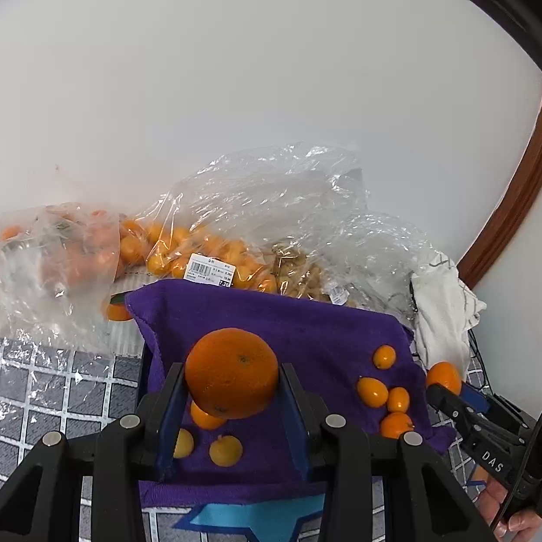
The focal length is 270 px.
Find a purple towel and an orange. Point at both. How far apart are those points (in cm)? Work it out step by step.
Purple towel: pixel (328, 342), depth ~ 32.0 cm
Orange: pixel (232, 372), depth ~ 10.3 cm
Offset in the image plane ~ 12.4 cm
Depth offset = 32.0 - 10.3 = 21.7 cm
Total distance = sqrt(offset in the image plane**2 + depth offset**2) = sqrt(12.4**2 + 21.7**2) = 25.0 cm
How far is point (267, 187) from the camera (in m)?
0.32
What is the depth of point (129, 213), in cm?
34.4
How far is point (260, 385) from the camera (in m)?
0.10
